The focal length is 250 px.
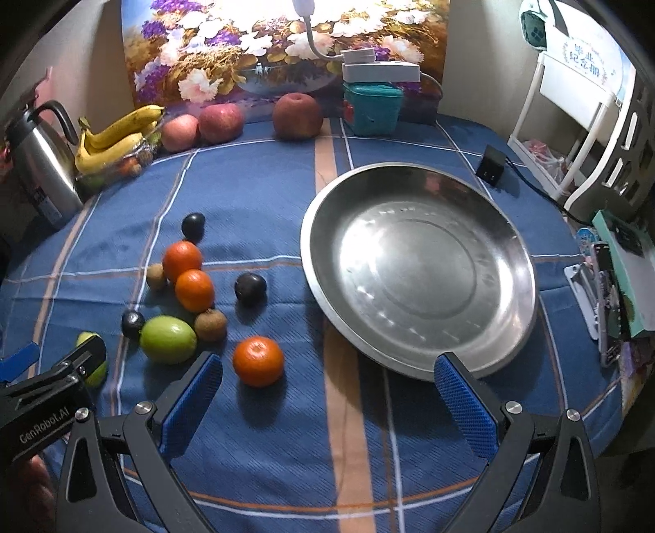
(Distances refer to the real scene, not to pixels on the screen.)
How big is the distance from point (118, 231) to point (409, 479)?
0.409 meters

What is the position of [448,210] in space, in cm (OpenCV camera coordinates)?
(13.9, -8.2, 25.4)

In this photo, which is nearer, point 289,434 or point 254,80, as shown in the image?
point 289,434

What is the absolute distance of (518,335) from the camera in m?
0.157

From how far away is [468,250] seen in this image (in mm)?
232

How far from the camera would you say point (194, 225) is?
221mm

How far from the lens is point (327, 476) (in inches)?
5.36

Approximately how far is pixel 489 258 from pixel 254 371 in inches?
9.76

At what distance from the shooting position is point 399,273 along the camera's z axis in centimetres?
21.8

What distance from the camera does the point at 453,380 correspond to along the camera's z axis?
86mm

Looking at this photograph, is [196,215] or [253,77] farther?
[253,77]

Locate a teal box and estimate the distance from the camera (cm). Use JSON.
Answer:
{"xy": [371, 108], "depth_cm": 29.2}

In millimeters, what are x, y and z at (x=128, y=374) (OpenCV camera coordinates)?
(-178, 83, 163)

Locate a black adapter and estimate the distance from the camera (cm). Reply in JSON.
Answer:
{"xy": [492, 163], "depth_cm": 27.0}

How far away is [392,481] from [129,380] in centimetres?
23.0

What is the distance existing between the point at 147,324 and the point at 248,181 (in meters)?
0.197

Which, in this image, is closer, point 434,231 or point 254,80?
point 434,231

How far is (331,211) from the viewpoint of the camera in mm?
227

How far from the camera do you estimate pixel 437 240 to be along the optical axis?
0.237 metres

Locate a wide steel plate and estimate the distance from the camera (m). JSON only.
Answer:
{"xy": [418, 267], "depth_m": 0.221}
